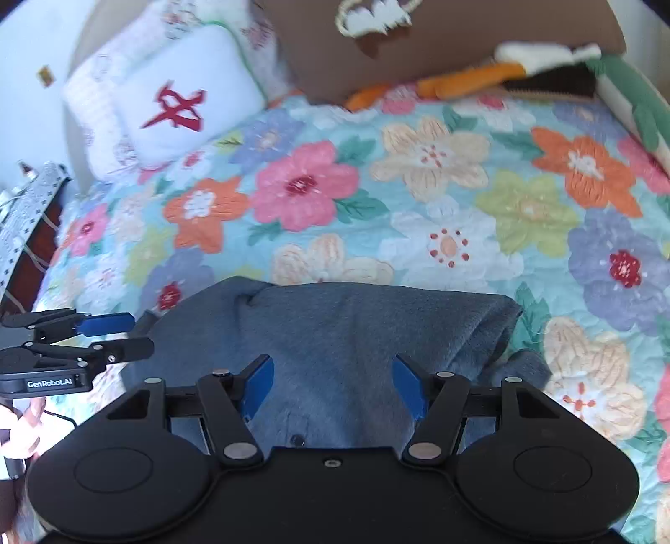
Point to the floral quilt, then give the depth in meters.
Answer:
(440, 201), 0.344 meters

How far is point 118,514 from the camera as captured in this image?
1.26 inches

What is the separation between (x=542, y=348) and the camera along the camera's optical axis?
0.768 feet

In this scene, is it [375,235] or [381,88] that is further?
[381,88]

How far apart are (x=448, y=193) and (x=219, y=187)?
356 mm

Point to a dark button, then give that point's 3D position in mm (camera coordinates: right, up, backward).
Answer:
(296,439), at (-32, -129, -248)

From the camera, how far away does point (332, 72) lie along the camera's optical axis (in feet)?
1.46

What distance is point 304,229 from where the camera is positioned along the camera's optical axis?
38.2 centimetres

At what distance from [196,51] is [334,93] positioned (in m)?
0.28

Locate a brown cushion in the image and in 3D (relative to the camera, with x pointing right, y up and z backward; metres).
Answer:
(460,37), at (0.203, 0.403, -0.344)

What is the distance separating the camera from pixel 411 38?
1.189 feet

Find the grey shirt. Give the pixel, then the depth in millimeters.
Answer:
(356,334), 254 millimeters

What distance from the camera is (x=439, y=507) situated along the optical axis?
0.04m

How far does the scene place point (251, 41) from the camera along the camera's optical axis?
463 mm

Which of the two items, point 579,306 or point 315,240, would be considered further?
point 315,240

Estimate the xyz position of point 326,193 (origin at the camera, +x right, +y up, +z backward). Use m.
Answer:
(-0.009, 0.130, -0.405)

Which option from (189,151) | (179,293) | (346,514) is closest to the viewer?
(346,514)

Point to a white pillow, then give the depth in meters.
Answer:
(184, 96), 0.476 meters

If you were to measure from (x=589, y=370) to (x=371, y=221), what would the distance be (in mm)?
288

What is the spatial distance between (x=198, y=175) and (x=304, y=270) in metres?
0.35

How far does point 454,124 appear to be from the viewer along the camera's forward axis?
39.4 centimetres

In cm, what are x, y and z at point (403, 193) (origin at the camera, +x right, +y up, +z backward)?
(8.6, 11.9, -36.6)
